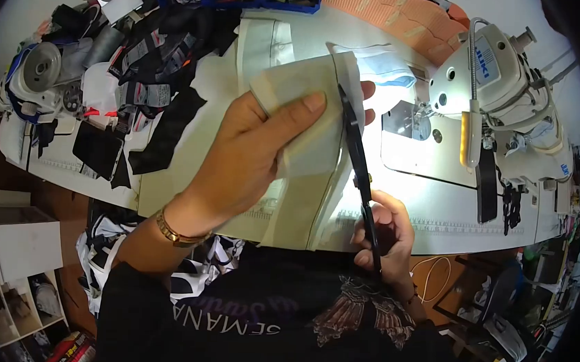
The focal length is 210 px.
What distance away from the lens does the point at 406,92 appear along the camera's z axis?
0.956 ft

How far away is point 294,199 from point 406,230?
0.131 metres

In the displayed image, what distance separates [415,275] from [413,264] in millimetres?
77

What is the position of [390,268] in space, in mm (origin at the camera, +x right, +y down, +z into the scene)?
(109, 93, 195)

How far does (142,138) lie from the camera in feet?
0.887

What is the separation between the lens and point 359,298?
8.07 inches

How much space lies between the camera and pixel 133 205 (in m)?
0.266

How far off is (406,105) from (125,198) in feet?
1.585

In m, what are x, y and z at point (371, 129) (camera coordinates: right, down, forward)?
(0.120, -0.076, 0.288)

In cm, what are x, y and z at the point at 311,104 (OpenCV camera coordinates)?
(1.4, -4.8, 12.7)

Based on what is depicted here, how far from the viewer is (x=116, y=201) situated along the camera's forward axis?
0.870ft

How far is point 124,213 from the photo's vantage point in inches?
17.77

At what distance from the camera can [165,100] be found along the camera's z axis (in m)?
0.267

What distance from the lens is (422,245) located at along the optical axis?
0.914ft

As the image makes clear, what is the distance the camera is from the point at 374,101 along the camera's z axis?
28.5cm
